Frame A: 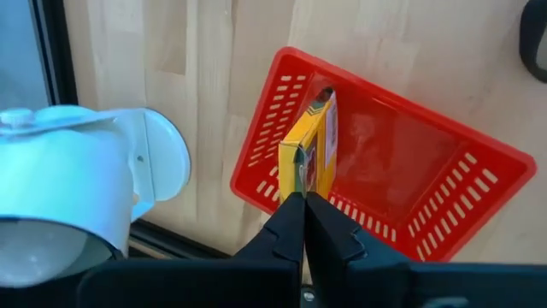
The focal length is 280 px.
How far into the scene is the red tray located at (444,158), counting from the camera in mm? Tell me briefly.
204 millimeters.
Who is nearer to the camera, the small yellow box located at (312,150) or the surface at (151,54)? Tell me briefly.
The small yellow box located at (312,150) is closest.
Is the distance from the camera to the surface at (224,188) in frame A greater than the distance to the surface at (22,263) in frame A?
Yep
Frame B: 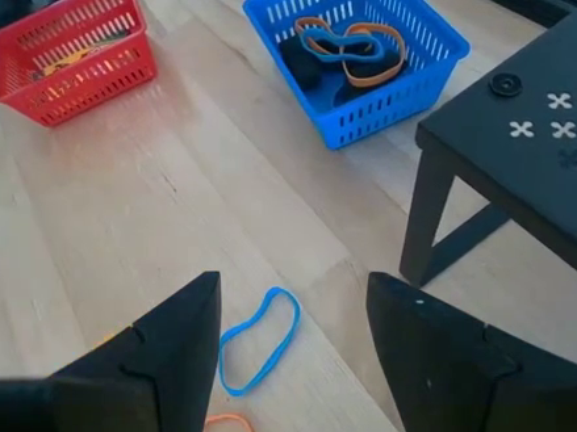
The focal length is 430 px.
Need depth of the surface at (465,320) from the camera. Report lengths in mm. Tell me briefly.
The depth is 78 millimeters.
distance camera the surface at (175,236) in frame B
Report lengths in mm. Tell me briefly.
About 323 millimeters.
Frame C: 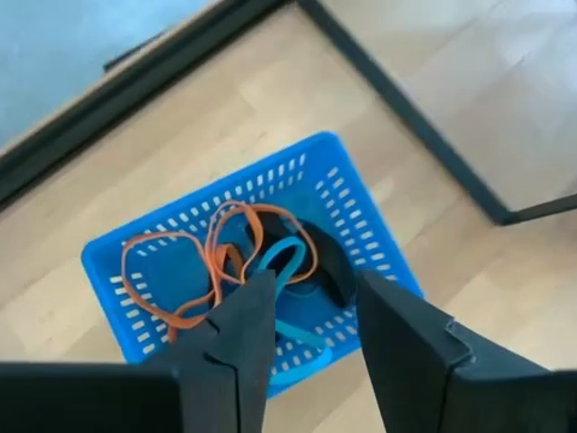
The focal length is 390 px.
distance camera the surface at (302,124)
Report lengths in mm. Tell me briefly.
That's 281 millimeters.
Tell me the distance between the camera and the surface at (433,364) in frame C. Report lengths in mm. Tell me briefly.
Depth: 63 millimeters.
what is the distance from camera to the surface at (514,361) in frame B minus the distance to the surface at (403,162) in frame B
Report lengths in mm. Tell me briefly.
-253 millimeters.
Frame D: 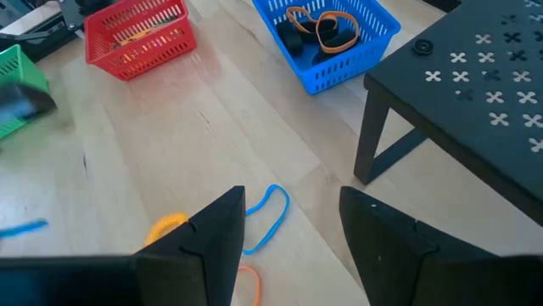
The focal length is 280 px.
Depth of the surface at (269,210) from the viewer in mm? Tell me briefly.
Roughly 275 millimeters from the viewpoint.
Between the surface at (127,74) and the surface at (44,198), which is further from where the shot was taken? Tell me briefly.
The surface at (127,74), I'd say.
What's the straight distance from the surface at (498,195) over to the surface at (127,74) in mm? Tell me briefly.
approx 467 millimeters
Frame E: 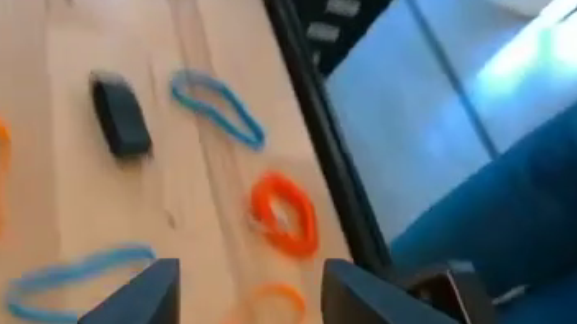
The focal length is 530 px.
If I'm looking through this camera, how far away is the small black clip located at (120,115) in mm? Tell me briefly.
Somewhere near 301 millimeters.
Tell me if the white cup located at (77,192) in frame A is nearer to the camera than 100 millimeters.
Nope
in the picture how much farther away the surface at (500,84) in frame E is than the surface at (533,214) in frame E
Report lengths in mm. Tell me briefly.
About 1917 millimeters further away.
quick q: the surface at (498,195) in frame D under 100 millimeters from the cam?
Nope
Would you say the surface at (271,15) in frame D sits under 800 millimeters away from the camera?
Yep
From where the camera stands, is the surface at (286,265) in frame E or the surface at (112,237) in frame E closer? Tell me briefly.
Should be the surface at (112,237) in frame E.
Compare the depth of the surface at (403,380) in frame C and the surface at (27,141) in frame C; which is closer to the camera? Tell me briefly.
Should be the surface at (403,380) in frame C.
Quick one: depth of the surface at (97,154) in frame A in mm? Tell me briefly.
It's 202 millimeters away.
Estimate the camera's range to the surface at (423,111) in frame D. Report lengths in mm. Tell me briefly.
Roughly 120 millimeters.
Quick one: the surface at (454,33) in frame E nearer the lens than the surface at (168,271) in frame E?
Nope
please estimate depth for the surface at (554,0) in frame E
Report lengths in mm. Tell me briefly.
About 2919 millimeters from the camera.
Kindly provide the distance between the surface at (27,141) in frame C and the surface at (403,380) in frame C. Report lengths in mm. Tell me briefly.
264 millimeters
